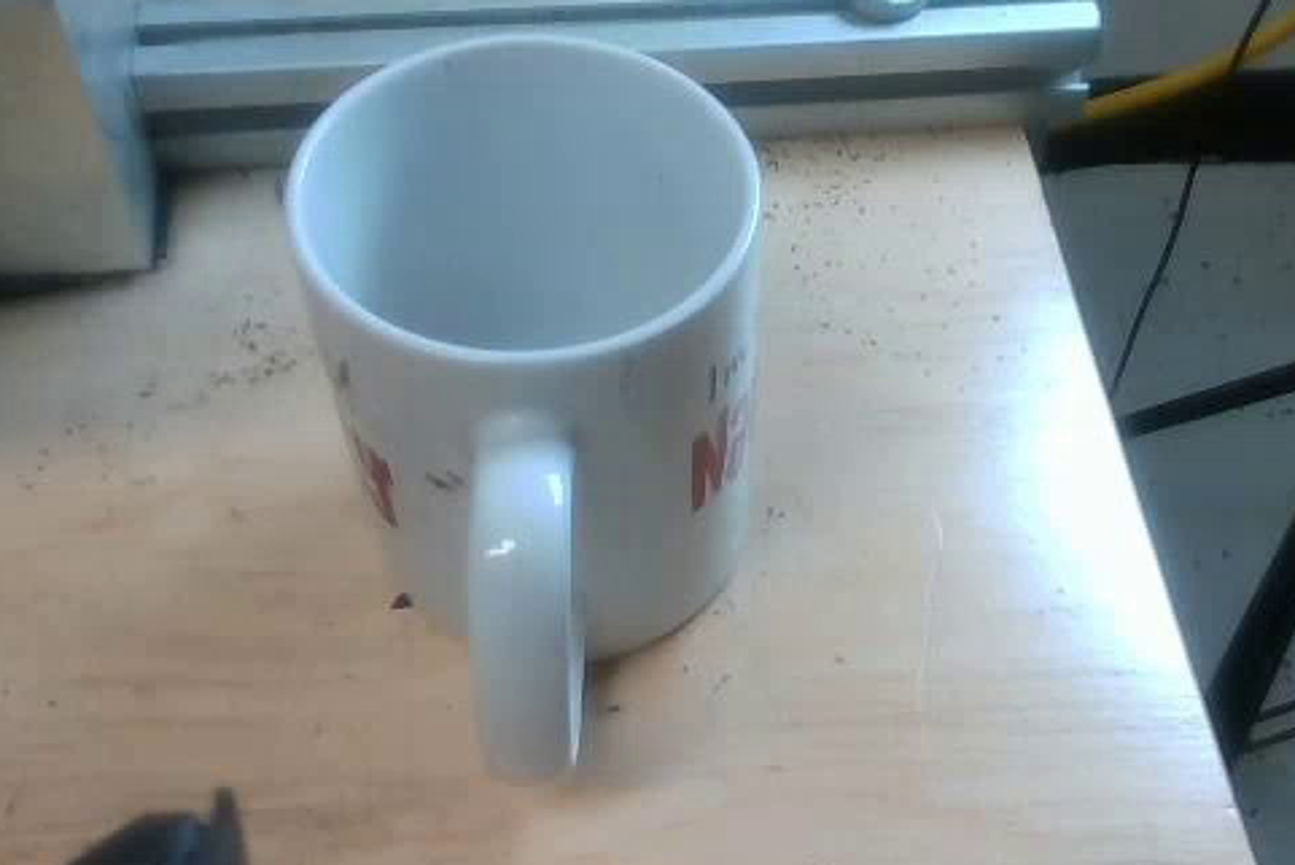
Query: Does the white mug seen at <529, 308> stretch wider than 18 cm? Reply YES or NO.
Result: NO.
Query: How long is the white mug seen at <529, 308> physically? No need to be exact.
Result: Around 12 cm long.
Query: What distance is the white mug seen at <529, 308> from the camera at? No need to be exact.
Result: The depth is 36 cm.
